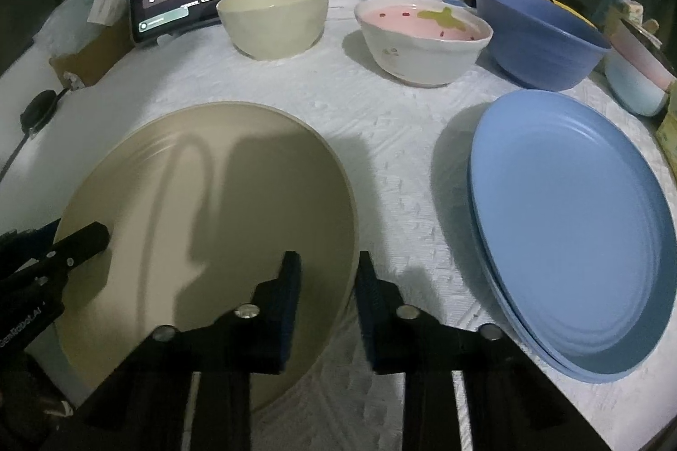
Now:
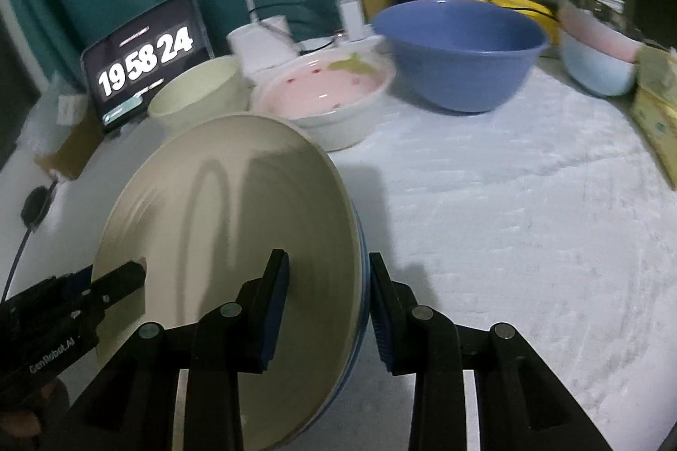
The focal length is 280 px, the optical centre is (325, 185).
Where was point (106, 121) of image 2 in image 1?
[141, 29]
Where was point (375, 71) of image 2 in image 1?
[465, 27]
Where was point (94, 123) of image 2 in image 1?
[127, 30]
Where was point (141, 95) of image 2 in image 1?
[189, 8]
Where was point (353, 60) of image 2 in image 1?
[444, 14]
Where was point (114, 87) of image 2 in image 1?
out of view
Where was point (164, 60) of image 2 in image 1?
out of view
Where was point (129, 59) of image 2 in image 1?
out of view
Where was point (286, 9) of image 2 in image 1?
out of view
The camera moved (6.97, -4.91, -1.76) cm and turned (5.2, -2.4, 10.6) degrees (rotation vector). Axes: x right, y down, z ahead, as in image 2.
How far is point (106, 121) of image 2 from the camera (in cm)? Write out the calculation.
Same point in image 1: (141, 29)
Lens distortion: too large to triangulate
Depth ≈ 37.2 cm
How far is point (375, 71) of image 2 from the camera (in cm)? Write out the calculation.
Same point in image 1: (465, 27)
Lens distortion: too large to triangulate
Depth ≈ 23.6 cm
